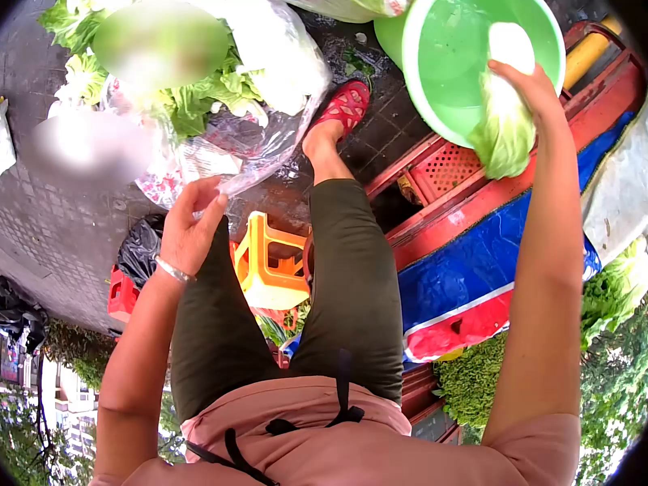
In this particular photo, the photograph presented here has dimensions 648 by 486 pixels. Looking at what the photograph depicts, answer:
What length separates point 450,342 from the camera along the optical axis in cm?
47.1

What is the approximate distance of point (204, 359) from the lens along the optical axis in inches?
13.17

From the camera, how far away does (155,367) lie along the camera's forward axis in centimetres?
20.8

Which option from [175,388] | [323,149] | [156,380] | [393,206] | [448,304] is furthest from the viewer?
[393,206]

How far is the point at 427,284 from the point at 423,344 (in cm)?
14.3

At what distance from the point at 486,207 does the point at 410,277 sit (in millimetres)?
249

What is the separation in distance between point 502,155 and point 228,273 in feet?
1.74

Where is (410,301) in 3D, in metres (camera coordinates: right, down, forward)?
(0.208, 0.138, 0.559)

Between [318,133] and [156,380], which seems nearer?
[156,380]

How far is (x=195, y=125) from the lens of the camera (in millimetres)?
495

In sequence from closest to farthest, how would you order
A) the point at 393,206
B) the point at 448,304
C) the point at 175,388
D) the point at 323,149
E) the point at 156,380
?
1. the point at 156,380
2. the point at 175,388
3. the point at 448,304
4. the point at 323,149
5. the point at 393,206

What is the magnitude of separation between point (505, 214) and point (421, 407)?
900mm

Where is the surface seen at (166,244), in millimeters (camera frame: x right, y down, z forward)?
(-176, 1, 239)

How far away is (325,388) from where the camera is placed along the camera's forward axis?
0.923ft

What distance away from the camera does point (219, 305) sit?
0.41 meters

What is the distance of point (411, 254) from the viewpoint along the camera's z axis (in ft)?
1.99

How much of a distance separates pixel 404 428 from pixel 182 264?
0.39m

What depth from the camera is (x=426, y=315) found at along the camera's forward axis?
20.41 inches

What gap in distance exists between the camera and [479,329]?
0.44 meters

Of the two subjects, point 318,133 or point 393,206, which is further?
point 393,206

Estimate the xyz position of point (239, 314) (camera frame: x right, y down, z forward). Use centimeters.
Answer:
(-15.6, 13.2, 42.7)

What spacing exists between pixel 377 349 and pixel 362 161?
0.62 m

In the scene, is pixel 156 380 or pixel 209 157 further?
pixel 209 157
